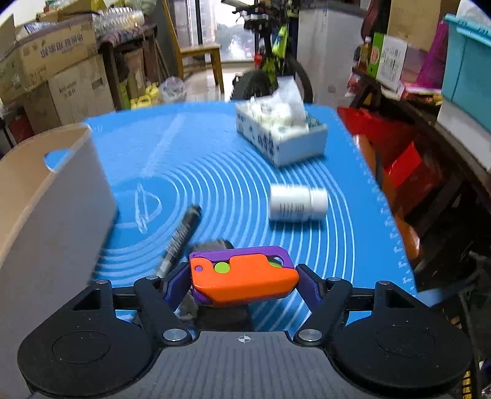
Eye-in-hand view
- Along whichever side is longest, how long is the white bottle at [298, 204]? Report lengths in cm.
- It measures roughly 6.3 centimetres.
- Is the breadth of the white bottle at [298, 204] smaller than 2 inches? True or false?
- true
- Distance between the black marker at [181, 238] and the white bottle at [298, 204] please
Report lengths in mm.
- Around 122 millimetres, point to point.
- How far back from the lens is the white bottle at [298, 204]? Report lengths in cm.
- Around 22.7 centimetres.
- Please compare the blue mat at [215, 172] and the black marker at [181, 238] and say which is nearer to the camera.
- The nearer one is the black marker.
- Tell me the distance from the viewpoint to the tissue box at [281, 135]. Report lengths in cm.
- About 28.3 centimetres.
